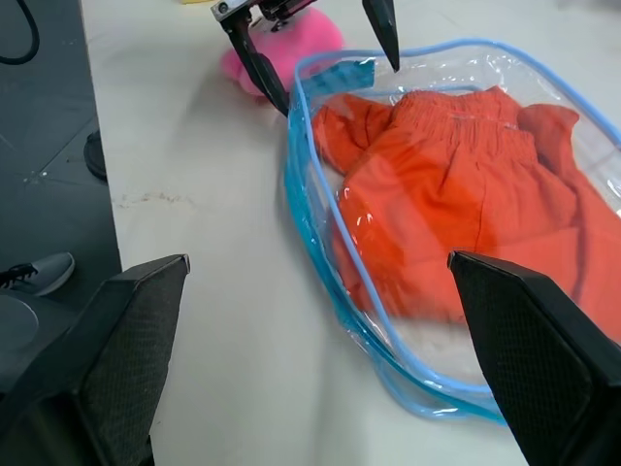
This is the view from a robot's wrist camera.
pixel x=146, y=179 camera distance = 27.9 centimeters.
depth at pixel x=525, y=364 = 7.0 centimeters.
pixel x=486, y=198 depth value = 23.1 centimeters.
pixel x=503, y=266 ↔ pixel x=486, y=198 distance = 16.6 centimeters.
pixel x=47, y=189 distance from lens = 100.0 centimeters.
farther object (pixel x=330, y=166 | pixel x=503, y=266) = Pixel x=330, y=166.
